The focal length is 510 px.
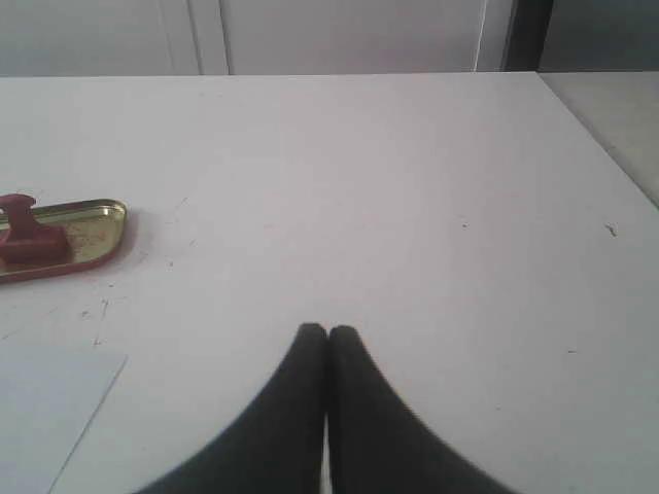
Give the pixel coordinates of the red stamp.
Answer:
(30, 240)

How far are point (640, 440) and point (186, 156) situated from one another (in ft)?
1.424

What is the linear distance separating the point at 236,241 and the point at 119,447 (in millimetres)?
173

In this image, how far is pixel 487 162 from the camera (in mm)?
485

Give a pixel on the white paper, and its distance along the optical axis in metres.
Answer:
(41, 422), 0.277 metres

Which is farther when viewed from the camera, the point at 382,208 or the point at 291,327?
the point at 382,208

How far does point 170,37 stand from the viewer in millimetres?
851

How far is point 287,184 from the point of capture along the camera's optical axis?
46.5 centimetres

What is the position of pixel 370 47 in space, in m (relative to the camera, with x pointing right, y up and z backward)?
(0.069, 0.297, -0.849)

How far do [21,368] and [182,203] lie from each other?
18.4cm

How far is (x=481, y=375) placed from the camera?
0.957 ft

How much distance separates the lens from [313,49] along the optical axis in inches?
33.46

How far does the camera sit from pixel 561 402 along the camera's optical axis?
0.276 metres

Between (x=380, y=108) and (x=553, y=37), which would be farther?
(x=553, y=37)

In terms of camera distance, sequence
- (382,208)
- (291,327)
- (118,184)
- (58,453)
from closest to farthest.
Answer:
1. (58,453)
2. (291,327)
3. (382,208)
4. (118,184)

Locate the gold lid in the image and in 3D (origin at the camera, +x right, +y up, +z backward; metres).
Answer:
(98,220), at (-0.191, 0.004, -0.425)

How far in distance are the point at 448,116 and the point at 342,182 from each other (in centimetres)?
17.8

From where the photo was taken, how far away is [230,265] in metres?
0.377

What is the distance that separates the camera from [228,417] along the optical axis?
27.6 cm

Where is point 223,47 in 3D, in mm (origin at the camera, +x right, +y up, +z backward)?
(-175, 299, -855)
